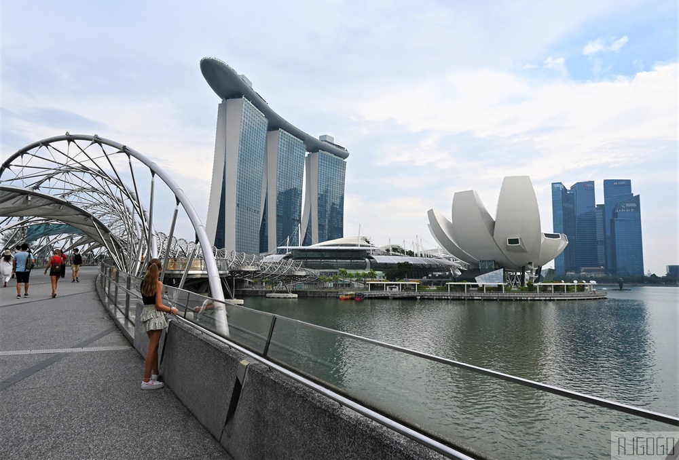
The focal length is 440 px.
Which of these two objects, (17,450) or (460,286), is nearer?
(17,450)

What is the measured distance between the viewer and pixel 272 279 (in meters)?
61.4

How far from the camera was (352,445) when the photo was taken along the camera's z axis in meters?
2.31

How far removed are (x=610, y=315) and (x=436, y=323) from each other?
1950 centimetres

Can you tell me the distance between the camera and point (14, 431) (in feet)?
12.2

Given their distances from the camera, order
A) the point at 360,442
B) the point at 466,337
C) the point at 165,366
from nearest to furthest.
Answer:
the point at 360,442
the point at 165,366
the point at 466,337

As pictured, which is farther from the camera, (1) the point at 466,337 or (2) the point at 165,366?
(1) the point at 466,337

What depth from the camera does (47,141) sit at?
21812 millimetres

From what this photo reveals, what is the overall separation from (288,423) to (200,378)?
1.71 m

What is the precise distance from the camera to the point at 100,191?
29.9 metres

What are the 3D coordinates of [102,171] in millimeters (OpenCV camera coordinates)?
(-13261, -3244, 24547)

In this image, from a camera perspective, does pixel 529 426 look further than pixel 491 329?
No

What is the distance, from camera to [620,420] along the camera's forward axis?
5.80 ft

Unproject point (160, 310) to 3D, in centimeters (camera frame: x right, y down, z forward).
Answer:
(-212, 95, 520)

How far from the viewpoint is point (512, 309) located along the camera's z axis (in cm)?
4447

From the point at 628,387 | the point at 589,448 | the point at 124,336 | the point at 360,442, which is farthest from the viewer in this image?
the point at 628,387

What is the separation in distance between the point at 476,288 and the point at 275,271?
31254 millimetres

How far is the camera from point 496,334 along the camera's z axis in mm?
25891

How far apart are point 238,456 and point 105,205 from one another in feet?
116

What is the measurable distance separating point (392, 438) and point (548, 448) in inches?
27.1

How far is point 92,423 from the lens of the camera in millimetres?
3938

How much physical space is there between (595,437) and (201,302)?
14.5 ft

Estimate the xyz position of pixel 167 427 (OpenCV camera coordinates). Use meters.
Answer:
(-1.52, 1.75, 3.89)
